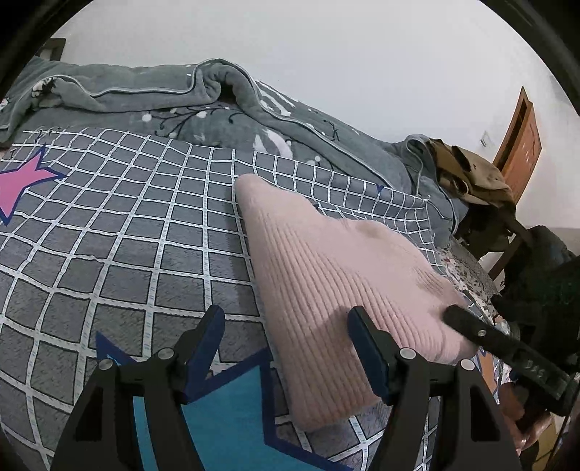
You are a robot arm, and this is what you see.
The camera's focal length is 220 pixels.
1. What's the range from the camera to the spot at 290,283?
14.6 cm
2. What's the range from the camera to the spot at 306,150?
45.7 cm
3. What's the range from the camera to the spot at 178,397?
5.8 cm
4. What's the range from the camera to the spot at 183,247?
19.3 cm
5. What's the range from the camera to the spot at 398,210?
52.7 cm
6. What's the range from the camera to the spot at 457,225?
62.5 cm
